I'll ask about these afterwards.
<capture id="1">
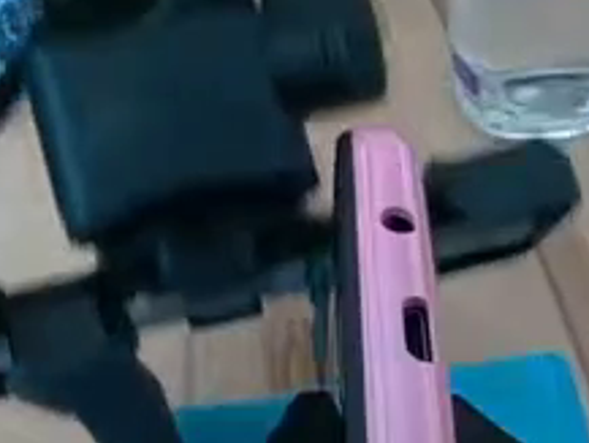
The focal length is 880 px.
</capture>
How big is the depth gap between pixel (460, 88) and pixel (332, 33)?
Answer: 200 millimetres.
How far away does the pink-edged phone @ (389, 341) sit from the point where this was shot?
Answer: 86 millimetres.
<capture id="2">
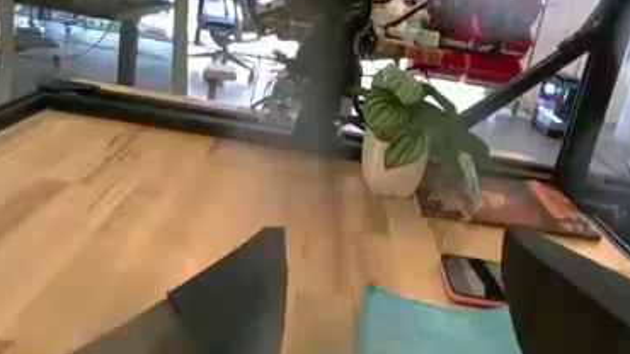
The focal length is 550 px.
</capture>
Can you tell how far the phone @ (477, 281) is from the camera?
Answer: 460 millimetres.
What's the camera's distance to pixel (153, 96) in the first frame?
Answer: 166 millimetres.
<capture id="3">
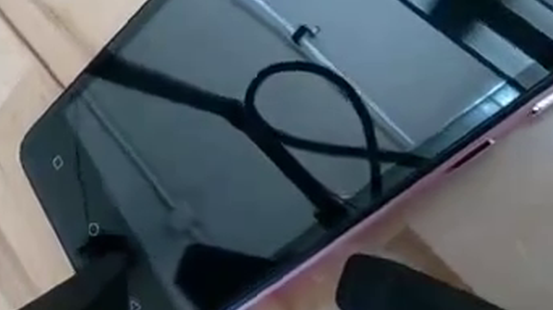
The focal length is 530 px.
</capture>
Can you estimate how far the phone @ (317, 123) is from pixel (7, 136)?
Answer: 101 millimetres.
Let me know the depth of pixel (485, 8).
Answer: 100 millimetres.
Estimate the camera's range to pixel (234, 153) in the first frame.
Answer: 167 millimetres.
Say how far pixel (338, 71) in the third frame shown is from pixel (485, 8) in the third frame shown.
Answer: 28 millimetres.
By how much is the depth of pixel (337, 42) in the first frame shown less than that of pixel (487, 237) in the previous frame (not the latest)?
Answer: 373 millimetres.
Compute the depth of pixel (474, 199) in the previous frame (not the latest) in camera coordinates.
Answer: 613 millimetres.
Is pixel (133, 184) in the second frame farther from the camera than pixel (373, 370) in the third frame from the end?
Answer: Yep.
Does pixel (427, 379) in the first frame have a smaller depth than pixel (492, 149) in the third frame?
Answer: Yep.
